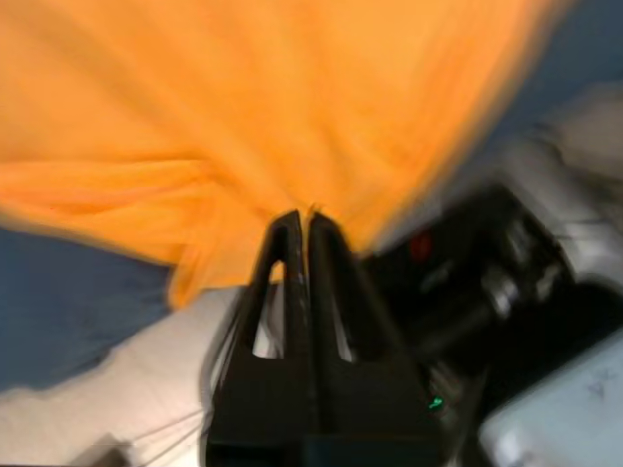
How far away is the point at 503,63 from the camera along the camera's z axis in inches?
10.76

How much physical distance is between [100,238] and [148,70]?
0.282 feet

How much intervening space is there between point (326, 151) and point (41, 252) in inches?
6.29

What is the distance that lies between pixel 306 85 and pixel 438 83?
8.1 cm

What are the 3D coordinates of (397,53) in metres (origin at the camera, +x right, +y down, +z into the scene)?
(0.043, -0.093, 0.232)

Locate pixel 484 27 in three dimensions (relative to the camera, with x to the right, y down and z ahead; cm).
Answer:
(9.3, -11.2, 25.0)

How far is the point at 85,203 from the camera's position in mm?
204

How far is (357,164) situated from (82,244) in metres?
0.156

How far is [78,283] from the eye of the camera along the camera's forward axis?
22.5 cm

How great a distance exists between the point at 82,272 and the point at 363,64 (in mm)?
183

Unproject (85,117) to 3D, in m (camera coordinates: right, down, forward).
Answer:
(-0.107, -0.055, 0.197)

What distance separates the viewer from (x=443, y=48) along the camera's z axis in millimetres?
243

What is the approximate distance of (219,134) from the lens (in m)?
0.215

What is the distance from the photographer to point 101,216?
8.17 inches

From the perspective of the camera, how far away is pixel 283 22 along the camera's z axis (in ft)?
0.676

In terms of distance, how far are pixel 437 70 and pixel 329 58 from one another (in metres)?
0.066

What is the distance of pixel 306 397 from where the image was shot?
75 millimetres

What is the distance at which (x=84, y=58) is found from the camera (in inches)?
7.45
